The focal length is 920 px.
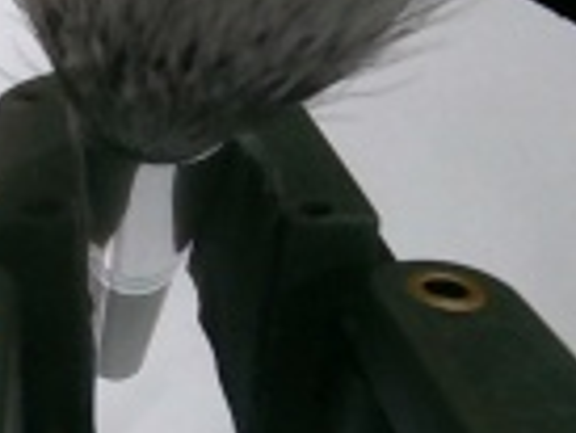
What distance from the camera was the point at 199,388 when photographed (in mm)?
311

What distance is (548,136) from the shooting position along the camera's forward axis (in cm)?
47.7

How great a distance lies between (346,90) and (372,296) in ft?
1.21

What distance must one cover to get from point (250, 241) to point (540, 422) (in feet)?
0.12

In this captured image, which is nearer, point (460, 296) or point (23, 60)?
point (460, 296)

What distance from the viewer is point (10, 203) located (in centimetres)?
8.6

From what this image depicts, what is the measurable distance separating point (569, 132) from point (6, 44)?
276 mm

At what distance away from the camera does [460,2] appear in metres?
0.53

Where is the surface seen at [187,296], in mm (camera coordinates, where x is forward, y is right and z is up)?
(335, -38, -29)

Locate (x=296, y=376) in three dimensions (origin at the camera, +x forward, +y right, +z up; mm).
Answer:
(94, 1, -16)

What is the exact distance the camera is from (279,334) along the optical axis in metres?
0.09

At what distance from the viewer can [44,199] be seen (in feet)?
0.29

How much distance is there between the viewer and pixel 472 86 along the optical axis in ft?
1.59

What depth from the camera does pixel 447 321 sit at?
0.263 ft

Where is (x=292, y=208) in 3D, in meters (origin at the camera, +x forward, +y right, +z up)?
(0.090, 0.000, 0.001)

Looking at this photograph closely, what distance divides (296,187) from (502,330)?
25 millimetres

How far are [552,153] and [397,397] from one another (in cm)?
41.0

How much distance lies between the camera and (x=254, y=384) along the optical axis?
0.313 ft

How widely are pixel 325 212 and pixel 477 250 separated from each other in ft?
1.05
